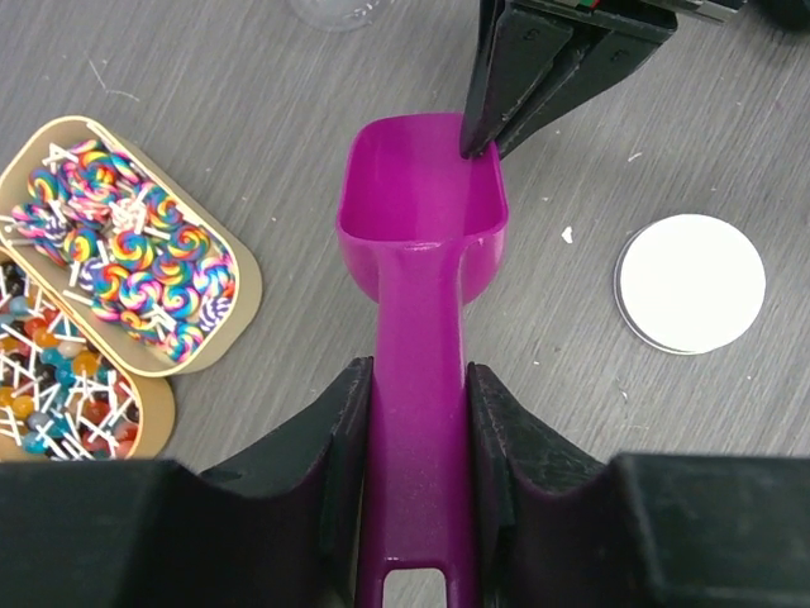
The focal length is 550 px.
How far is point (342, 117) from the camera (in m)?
0.375
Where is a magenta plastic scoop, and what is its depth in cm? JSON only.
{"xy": [422, 209], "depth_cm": 23.1}
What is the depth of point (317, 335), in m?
0.364
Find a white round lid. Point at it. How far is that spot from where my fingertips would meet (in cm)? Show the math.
Where the fingertips would meet: at (418, 373), depth ~ 14.9 cm
White round lid: at (690, 281), depth ~ 32.2 cm
Ahead = object depth - fingertip depth = 32.2 - 14.9 = 17.3 cm
Right of the fingertips ~ 15.8 cm
Down from the fingertips ~ -3.3 cm
Straight-line distance = sqrt(ahead**2 + right**2 + down**2) = sqrt(17.3**2 + 15.8**2 + (-3.3)**2) = 23.7 cm
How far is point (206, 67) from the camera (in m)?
0.394
